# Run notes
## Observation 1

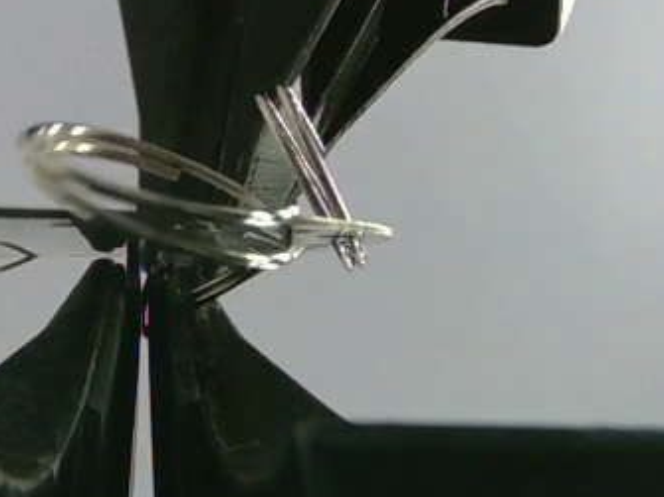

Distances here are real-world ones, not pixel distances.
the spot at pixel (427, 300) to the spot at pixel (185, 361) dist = 30.4 inches
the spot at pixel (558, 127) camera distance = 36.2 inches
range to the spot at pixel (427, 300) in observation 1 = 33.8 inches
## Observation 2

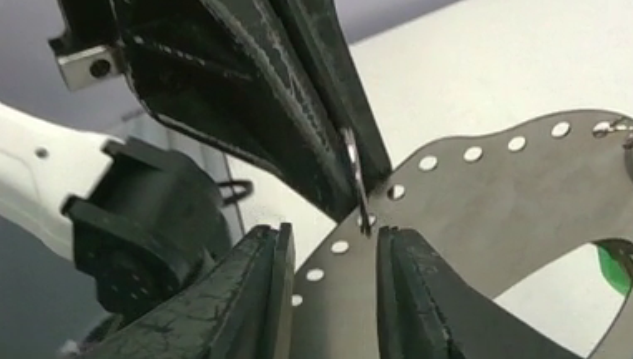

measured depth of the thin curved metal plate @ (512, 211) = 6.3 inches
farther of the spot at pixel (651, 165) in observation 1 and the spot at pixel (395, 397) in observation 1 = the spot at pixel (651, 165) in observation 1
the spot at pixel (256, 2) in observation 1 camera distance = 5.5 inches
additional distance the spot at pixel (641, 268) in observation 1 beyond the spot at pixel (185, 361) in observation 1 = 34.7 inches
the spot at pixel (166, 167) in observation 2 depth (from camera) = 17.1 inches
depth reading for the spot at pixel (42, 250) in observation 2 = 25.1 inches
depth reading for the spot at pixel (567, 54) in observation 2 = 24.3 inches
